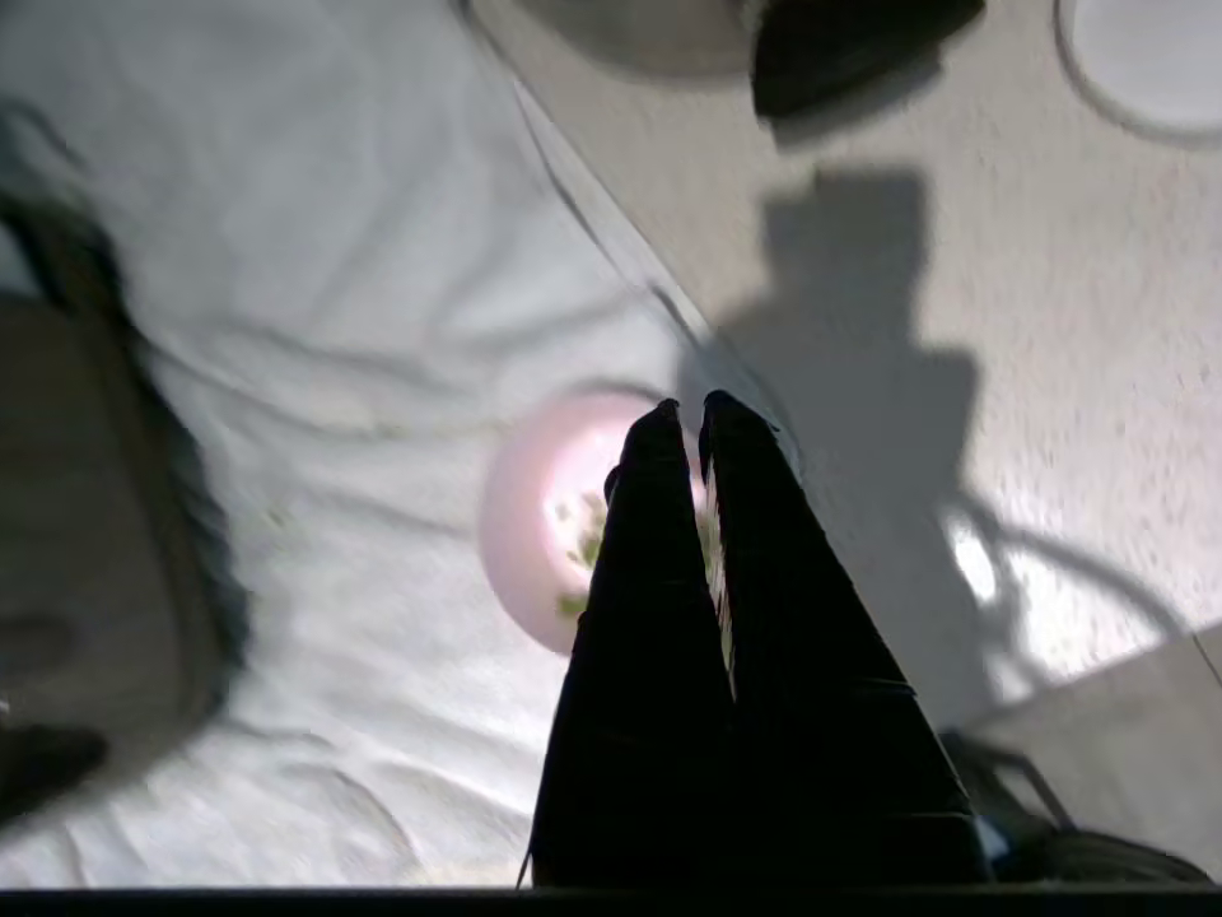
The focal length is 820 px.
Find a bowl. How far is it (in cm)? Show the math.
Location: (528, 510)
Edge pixels: (510, 615), (590, 391)
Apparent span = sqrt((590 - 510)^2 + (615 - 391)^2) = 238 px
True span: about 12.1 cm
Distance = focal length * true span / apparent span = 820 * 12.1 / 238 = 41.7 cm
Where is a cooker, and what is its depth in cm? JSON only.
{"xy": [14, 510], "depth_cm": 34.9}
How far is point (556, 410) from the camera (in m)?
0.398
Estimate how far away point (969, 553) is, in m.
0.352
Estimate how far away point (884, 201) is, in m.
0.361
